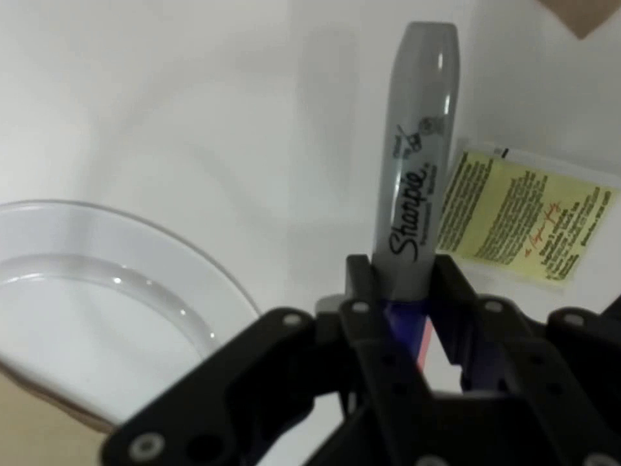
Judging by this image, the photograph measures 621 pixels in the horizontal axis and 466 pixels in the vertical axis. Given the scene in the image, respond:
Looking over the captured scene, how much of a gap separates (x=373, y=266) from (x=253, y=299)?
84 millimetres

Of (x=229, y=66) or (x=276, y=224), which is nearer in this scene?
(x=229, y=66)

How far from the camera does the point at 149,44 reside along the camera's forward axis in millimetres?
171

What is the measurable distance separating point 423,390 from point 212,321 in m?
0.157

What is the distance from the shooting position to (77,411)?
253mm

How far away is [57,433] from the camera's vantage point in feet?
0.838

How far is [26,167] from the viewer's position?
197 millimetres

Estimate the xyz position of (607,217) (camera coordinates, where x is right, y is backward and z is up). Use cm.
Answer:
(12.2, -19.5, 0.7)

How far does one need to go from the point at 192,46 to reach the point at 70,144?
6.6 centimetres

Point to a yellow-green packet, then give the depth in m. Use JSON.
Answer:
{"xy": [528, 217], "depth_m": 0.196}

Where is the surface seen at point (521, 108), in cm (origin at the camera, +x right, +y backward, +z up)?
(7.8, -17.7, 4.6)

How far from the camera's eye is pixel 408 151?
0.147 meters

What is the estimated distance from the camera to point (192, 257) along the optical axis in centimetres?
21.3

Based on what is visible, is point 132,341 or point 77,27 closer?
point 77,27

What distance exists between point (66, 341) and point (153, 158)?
0.109 metres

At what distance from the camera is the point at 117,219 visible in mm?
205

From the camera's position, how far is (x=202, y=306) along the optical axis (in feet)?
0.737
